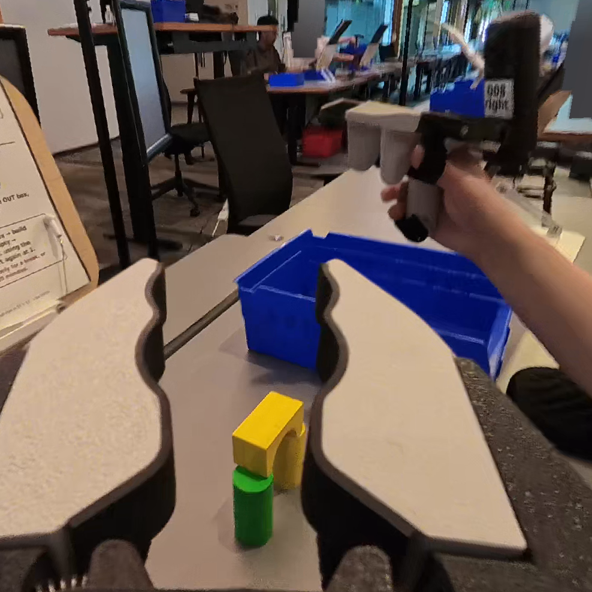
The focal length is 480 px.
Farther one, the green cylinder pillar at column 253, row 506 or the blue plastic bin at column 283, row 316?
blue plastic bin

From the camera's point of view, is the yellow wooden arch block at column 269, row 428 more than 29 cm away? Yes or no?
yes

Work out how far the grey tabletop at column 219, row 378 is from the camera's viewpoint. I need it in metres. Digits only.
0.567

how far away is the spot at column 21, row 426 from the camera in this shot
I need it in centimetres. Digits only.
7.2

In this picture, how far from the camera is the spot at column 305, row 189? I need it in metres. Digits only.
3.956

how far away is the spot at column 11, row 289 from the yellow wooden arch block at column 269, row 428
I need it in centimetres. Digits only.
25.1

